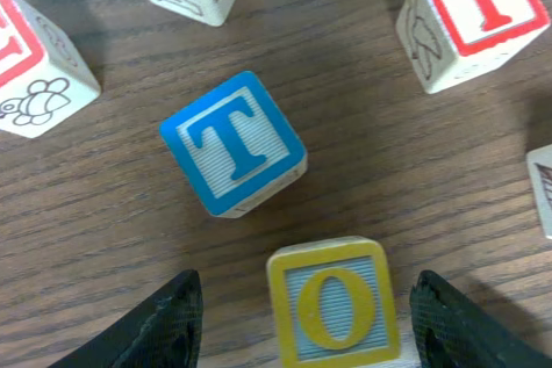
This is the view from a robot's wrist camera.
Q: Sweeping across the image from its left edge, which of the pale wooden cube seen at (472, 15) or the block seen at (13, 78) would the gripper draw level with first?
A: the block
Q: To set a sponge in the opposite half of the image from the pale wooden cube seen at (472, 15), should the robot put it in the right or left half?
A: left
